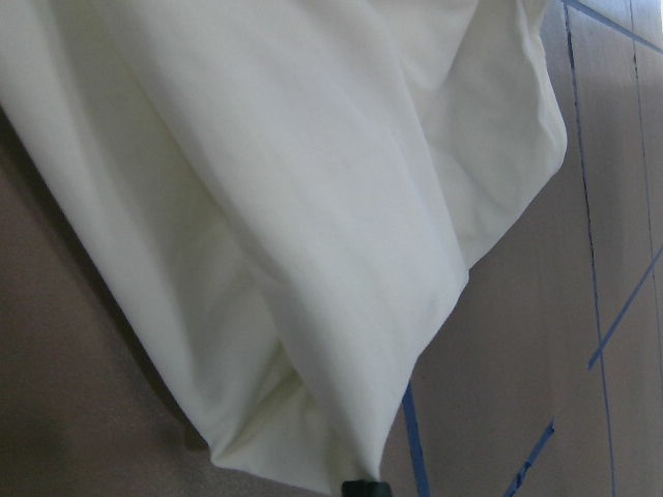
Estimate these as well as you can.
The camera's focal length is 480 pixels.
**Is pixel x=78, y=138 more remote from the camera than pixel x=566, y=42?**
no

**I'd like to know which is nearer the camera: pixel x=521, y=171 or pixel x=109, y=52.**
pixel x=109, y=52

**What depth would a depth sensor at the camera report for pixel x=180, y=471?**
15.8 cm

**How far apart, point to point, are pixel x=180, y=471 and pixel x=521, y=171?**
23.9 cm

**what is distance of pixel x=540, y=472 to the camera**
40.2 cm

